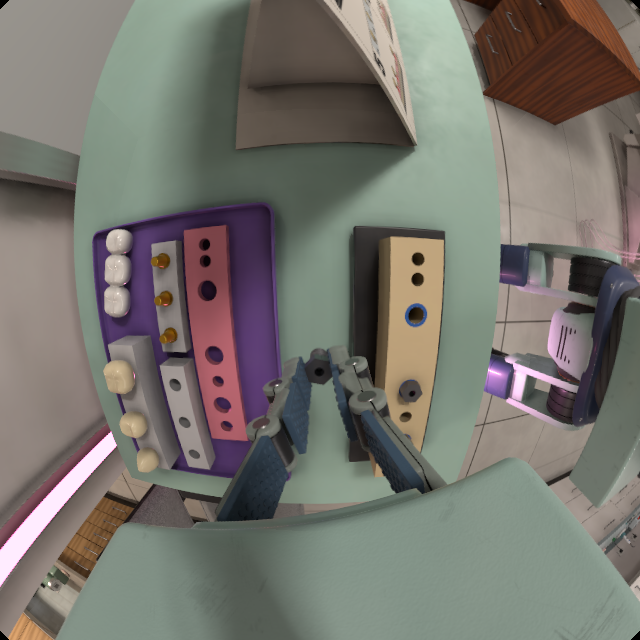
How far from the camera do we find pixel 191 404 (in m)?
0.27

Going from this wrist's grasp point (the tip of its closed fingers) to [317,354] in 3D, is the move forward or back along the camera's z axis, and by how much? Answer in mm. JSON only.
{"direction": "forward", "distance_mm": 19}

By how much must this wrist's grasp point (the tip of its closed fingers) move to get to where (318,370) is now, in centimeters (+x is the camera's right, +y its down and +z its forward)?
(-0.1, -0.2, 2.3)

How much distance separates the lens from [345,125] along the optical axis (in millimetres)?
230

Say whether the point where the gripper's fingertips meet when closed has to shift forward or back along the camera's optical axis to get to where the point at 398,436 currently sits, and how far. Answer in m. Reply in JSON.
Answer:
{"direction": "back", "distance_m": 0.080}

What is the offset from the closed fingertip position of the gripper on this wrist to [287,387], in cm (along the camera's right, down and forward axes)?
(-1.8, -0.1, -2.2)

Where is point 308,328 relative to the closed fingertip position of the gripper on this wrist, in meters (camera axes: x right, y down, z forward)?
(-0.012, -0.029, 0.114)

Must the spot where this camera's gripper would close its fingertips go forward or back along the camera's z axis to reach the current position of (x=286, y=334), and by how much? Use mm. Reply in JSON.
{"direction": "forward", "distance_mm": 116}

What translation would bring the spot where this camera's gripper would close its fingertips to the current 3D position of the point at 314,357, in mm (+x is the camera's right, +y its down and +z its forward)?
(-3, -13, 12)

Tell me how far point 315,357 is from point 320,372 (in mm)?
14

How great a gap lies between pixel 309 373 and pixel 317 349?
0.03 meters

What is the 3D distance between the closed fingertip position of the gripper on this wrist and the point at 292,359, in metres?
0.02

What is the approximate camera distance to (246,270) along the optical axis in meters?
0.26

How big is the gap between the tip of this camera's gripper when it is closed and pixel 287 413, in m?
0.05

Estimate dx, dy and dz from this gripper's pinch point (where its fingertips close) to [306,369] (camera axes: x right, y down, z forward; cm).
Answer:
(-0.9, -0.5, 1.2)

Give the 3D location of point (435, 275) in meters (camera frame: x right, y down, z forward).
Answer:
(0.098, -0.038, 0.211)

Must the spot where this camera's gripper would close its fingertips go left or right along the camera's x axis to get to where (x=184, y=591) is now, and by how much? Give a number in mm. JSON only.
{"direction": "left", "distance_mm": 22}

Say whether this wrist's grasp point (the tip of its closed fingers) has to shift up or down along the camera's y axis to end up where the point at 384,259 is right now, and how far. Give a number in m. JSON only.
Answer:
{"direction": "up", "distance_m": 0.091}

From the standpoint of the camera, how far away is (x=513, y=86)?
2.356 ft
